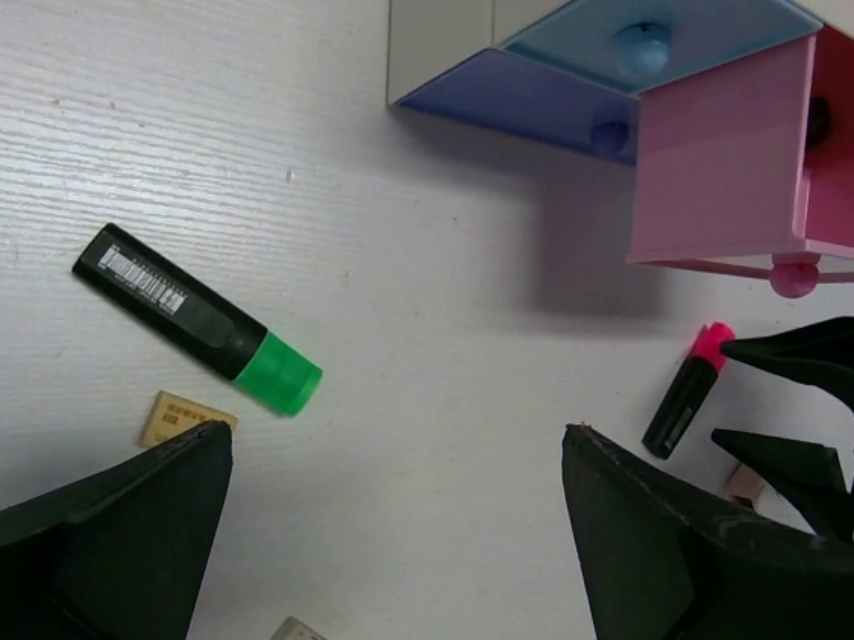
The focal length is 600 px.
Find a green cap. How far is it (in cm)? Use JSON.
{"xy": [279, 378], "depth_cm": 25.4}
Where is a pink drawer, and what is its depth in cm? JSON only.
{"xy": [734, 200], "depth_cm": 21.9}
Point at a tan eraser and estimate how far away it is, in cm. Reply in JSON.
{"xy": [175, 413], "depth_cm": 23.8}
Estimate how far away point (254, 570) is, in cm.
27.3
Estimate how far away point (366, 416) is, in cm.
29.6
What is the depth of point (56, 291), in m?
0.224
